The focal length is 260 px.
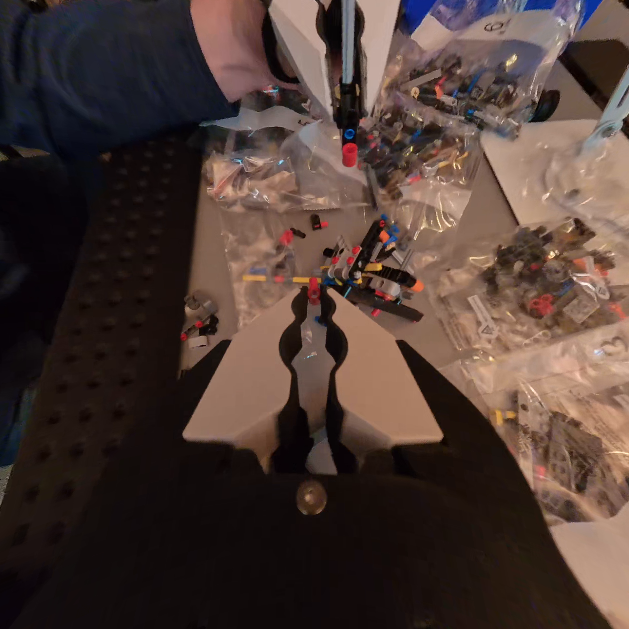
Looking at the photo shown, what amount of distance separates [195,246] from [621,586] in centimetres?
37.8

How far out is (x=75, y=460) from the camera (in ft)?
0.559

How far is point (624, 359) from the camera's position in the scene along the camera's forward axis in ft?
0.636

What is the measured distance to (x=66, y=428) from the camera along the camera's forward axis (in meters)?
0.179

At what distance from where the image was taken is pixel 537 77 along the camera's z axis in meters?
0.296

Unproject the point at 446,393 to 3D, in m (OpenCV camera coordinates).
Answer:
(0.038, 0.023, 0.075)

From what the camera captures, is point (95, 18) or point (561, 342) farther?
point (95, 18)

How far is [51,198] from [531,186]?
62.2 centimetres

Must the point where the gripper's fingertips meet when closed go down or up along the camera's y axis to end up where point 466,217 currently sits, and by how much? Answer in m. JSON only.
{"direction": "up", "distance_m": 0.085}

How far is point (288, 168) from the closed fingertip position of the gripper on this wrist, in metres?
0.155

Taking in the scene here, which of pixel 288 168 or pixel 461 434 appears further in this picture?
pixel 288 168

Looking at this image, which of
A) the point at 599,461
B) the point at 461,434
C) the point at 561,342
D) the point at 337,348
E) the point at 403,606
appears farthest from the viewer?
the point at 561,342

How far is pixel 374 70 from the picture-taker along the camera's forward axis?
12.6 cm

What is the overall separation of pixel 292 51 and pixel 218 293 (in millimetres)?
174

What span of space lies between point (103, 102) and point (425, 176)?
322 millimetres

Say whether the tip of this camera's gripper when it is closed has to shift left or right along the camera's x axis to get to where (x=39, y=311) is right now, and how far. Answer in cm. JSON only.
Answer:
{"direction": "left", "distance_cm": 33.2}

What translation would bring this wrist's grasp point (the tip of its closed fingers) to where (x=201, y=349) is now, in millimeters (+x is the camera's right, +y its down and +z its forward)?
(-94, 44, 67)

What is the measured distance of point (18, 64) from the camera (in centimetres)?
23.5

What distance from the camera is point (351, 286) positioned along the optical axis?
17.8cm

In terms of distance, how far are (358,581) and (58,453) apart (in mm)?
225

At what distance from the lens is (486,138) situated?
0.313m

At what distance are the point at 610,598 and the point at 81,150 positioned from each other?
55.5 cm

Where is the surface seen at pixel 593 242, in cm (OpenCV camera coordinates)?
(24.8, -6.4, 23.5)

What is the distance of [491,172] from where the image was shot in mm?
295

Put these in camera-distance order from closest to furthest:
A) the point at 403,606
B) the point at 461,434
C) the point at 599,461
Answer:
the point at 403,606, the point at 461,434, the point at 599,461

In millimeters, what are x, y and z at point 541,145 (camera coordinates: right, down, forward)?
(261, -194, 304)

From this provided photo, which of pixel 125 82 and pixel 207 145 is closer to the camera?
pixel 125 82
